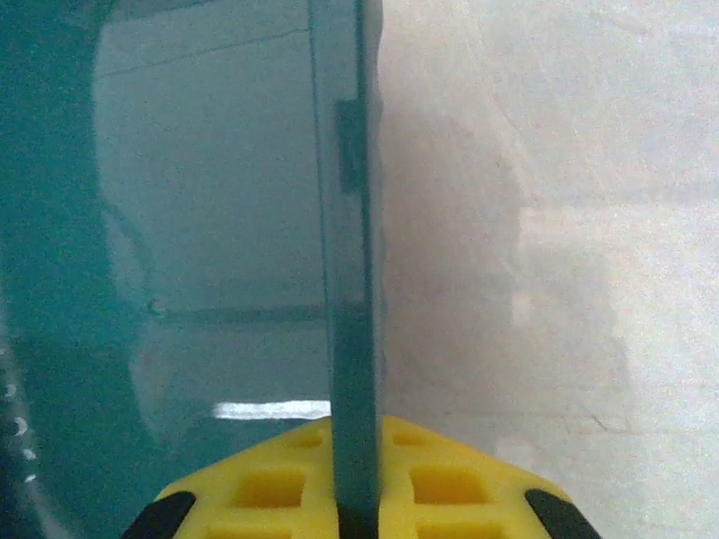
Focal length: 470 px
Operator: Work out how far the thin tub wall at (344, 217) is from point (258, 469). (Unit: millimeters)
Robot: About 41 mm
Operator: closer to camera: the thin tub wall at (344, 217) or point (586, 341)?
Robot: The thin tub wall at (344, 217)
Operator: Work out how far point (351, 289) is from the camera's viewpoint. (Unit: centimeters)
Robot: About 5.8 cm
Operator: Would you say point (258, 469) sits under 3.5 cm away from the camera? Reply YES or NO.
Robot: NO
